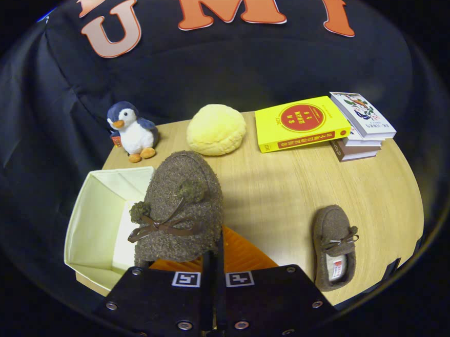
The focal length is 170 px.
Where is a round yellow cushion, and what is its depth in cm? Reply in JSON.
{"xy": [216, 128], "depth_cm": 41.3}
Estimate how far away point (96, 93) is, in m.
0.665
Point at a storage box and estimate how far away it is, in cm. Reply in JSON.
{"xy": [97, 224], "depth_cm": 28.9}
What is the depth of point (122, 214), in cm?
37.8
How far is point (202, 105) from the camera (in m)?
0.667
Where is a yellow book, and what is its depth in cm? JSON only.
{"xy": [299, 123], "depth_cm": 41.9}
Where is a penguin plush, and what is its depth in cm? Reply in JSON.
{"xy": [132, 131], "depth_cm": 47.8}
